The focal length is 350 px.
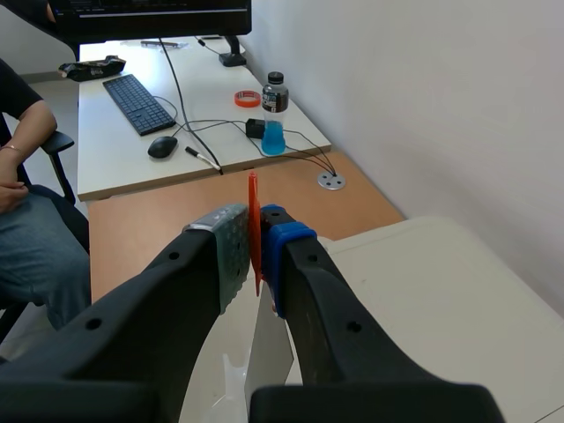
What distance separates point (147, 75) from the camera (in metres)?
1.328

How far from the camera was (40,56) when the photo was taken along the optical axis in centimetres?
271.3

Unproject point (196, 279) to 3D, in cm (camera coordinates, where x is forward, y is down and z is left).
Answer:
(9.0, 1.8, 2.4)

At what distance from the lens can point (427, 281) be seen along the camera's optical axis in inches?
17.72

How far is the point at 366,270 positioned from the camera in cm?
45.6

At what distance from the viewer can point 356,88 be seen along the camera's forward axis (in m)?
0.903

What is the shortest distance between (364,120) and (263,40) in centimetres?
72.3

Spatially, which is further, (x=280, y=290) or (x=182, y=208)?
(x=182, y=208)

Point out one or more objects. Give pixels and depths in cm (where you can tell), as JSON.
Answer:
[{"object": "keyboard", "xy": [135, 99], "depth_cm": 116.3}, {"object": "thin orange handle", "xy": [254, 207]}]

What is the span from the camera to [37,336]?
129.7 centimetres

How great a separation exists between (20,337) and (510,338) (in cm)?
158.1

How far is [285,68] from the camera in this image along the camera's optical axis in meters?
1.257

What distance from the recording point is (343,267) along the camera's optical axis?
17.96 inches

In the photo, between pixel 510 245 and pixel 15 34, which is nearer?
pixel 510 245

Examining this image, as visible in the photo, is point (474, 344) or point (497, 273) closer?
point (474, 344)

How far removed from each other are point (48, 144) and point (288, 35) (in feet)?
2.805

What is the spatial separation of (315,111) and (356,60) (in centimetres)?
28.8

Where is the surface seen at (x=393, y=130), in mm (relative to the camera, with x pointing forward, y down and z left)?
(812, -186, -251)
